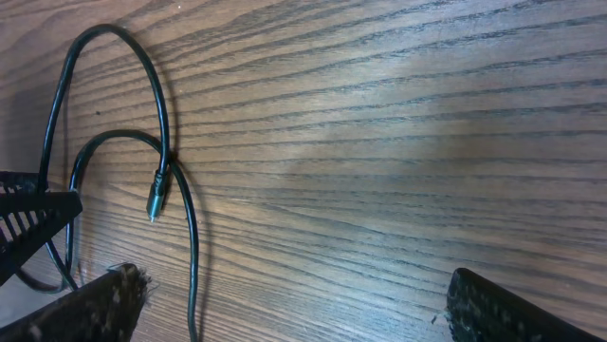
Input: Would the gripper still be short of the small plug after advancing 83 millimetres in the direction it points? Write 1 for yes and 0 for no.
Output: 1
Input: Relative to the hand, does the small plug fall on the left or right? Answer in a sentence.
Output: Horizontally, the small plug is offset from the gripper to the left.
